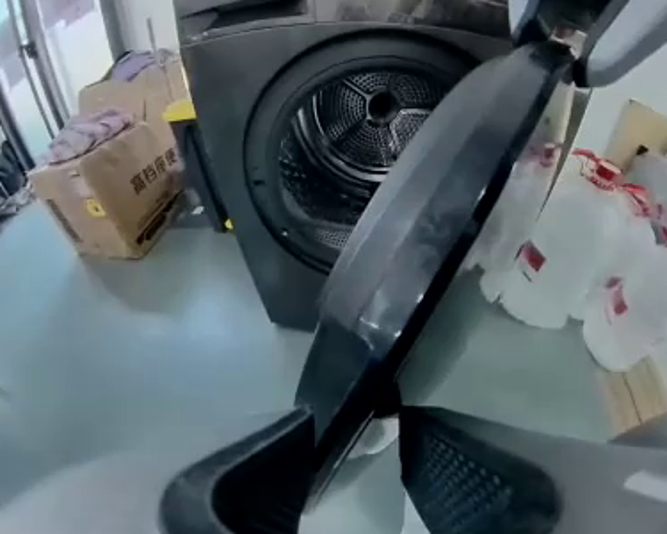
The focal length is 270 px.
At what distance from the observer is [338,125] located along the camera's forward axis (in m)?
0.39

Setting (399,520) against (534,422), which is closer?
(399,520)

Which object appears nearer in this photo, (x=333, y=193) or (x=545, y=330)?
(x=333, y=193)

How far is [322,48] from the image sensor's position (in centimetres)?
29.3

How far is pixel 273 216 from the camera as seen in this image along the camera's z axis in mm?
504

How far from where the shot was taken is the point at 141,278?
97.7 cm

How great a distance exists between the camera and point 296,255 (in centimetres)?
56.2

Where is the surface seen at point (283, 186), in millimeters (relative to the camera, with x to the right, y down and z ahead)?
(-88, -142, 463)

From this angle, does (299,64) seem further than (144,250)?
No

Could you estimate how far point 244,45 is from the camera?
11.83 inches

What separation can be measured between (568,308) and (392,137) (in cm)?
72.6

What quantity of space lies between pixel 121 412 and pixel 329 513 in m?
0.63

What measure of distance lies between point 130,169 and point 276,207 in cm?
90.2

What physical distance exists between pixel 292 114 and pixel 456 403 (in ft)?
2.31

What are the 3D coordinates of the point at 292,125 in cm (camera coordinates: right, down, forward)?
(-6.4, -21.5, 38.5)

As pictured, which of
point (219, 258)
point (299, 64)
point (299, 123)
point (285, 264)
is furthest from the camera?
point (219, 258)

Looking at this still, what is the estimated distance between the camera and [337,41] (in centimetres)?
28.4

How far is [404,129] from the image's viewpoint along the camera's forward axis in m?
0.38

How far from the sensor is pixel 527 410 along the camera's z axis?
21.40 inches

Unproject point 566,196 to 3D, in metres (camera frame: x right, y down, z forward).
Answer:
(0.578, -0.185, 0.528)

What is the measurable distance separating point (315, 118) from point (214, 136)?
0.17 m

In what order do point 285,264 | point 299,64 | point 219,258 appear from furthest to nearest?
point 219,258
point 285,264
point 299,64

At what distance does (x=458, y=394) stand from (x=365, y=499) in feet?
1.10
